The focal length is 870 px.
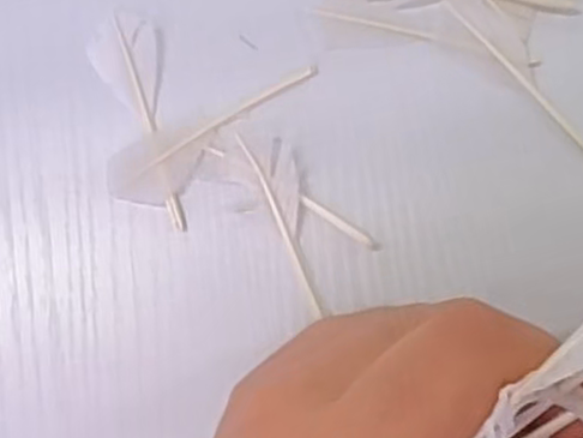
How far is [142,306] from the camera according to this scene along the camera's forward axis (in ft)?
3.073

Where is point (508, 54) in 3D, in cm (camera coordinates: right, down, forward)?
(6.5, -4.9, 25.7)

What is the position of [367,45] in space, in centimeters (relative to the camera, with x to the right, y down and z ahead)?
(2.3, -5.3, 26.4)

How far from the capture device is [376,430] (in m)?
0.162

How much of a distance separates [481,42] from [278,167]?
72 mm

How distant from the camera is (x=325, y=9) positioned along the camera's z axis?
26.4cm

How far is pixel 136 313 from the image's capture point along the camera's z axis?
0.935m

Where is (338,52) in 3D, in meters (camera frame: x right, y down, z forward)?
(0.015, -0.051, 0.264)

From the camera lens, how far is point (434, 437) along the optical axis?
16.3 centimetres

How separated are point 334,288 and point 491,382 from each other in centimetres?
10.1

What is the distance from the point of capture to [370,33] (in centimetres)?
26.4

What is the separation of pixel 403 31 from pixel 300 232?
2.74 inches

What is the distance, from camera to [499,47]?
0.257m

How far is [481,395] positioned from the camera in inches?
6.39

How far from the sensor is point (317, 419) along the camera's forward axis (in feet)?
0.560
